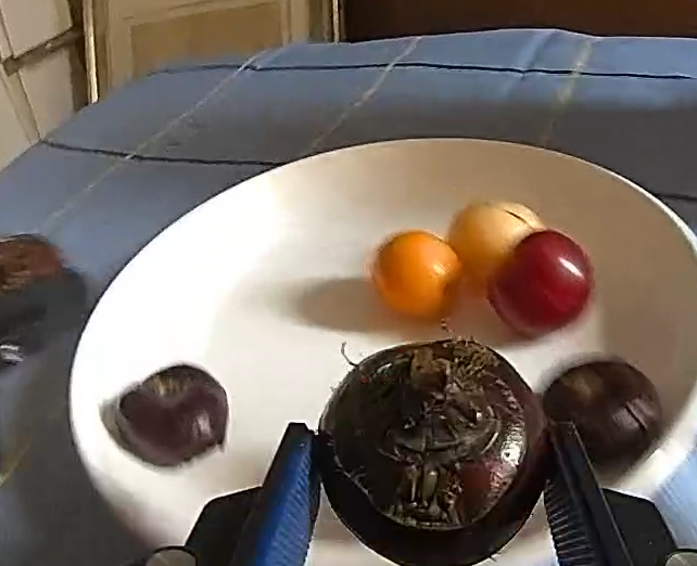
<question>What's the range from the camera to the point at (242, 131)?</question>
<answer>about 50.1 cm</answer>
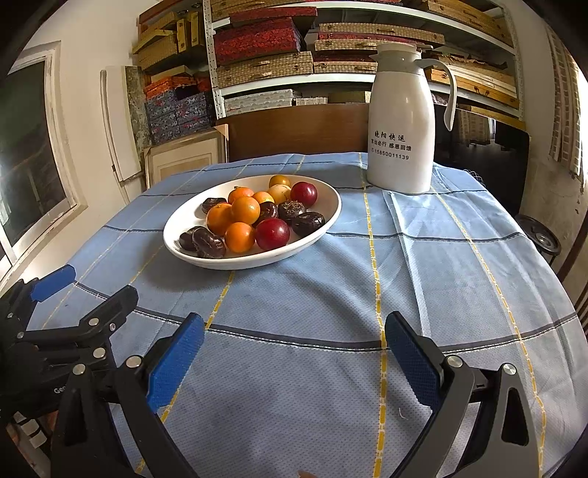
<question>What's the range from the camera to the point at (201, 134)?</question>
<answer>about 110.2 cm</answer>
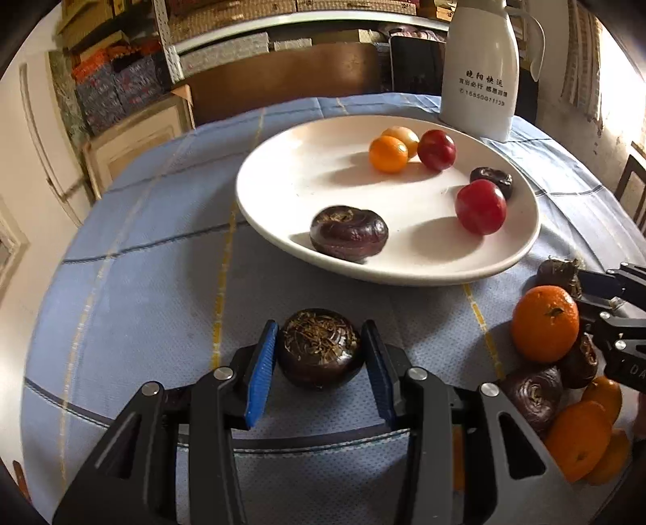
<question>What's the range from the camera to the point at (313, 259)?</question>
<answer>about 11.7 cm</answer>
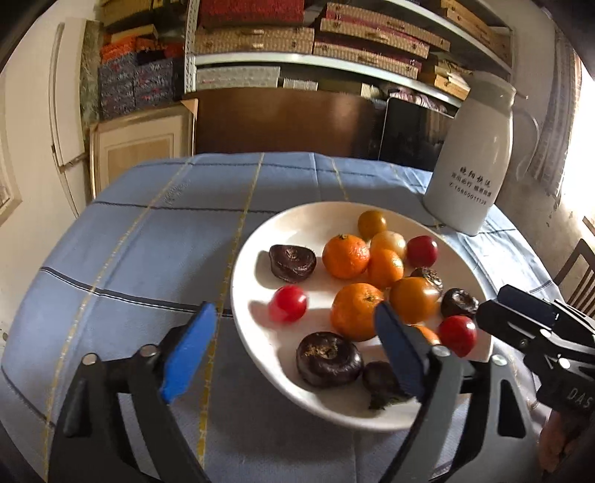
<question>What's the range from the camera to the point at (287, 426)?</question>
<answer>about 12.0 cm</answer>
